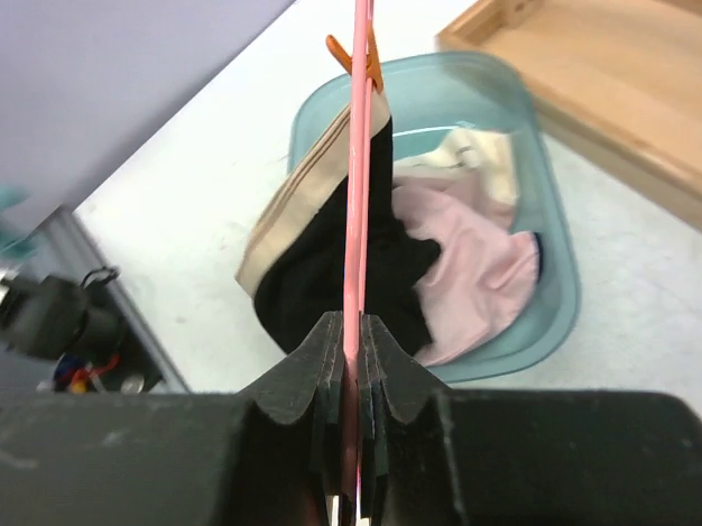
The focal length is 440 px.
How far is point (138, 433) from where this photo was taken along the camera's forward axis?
0.101 ft

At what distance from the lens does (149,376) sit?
523mm

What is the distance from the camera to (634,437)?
0.030 metres

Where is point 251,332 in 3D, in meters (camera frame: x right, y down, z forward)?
(-0.114, 0.080, 0.509)

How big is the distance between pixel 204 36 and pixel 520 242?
59.9 centimetres

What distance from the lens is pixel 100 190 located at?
704mm

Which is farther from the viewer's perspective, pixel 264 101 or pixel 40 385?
pixel 264 101

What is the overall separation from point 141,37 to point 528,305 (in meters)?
0.641

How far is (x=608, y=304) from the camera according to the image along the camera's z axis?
40.3cm

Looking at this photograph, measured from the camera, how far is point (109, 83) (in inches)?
25.47

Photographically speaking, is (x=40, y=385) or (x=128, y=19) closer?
(x=40, y=385)

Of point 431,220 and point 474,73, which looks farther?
point 474,73

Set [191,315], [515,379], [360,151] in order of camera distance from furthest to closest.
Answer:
1. [191,315]
2. [515,379]
3. [360,151]

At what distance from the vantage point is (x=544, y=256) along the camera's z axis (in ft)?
1.254

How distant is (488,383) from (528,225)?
15.3 centimetres

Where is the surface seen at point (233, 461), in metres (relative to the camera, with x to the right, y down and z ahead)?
(-0.008, 0.013, 0.030)

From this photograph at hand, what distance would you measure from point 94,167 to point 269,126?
0.306 metres

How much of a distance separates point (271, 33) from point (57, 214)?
0.460 meters

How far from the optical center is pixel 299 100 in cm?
64.5

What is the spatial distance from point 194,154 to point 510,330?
1.696 feet

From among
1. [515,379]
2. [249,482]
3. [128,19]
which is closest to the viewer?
[249,482]

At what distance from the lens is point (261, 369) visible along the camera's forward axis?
0.486m

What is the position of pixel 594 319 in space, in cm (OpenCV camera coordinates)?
(22.4, 5.1, 40.2)
